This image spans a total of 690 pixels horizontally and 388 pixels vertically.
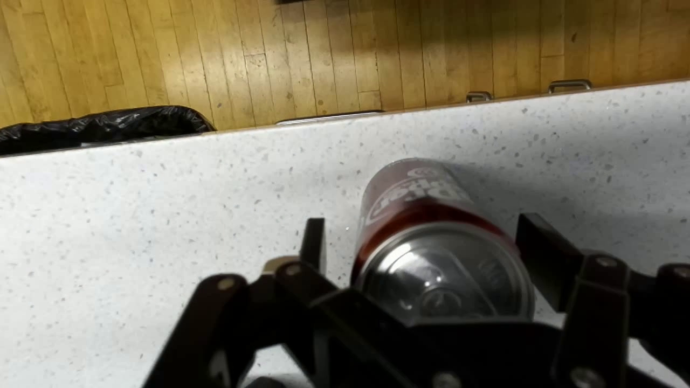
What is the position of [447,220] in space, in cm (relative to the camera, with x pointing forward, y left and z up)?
(11.6, -2.9, -0.8)

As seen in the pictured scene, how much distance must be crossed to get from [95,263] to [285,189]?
0.125 metres

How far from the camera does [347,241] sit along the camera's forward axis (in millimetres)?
225

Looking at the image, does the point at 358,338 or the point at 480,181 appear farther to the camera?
the point at 480,181

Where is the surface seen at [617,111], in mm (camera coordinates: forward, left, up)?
(206, -140, 43)

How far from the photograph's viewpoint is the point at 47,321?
24.9 centimetres

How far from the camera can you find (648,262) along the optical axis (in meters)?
0.224

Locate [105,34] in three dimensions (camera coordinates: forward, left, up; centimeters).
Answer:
(103.2, 63.1, 41.8)

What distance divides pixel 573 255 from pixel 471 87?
3.102 ft

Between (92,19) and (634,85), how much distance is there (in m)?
1.219

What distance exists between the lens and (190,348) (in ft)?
0.286

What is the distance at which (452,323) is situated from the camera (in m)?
0.098

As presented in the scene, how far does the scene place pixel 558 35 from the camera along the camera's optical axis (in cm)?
95.5

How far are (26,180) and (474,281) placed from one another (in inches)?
9.77

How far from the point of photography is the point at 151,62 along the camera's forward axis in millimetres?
1040

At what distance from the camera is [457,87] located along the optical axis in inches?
39.29

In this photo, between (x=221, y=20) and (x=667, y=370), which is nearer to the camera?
(x=667, y=370)

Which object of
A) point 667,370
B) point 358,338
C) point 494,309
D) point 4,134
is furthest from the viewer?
point 4,134

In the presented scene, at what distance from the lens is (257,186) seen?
8.63 inches

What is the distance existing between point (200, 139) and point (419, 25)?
88.6cm

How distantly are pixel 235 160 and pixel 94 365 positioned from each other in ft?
0.554

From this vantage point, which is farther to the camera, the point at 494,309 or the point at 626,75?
the point at 626,75

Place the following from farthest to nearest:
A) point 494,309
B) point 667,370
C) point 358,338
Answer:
1. point 667,370
2. point 494,309
3. point 358,338
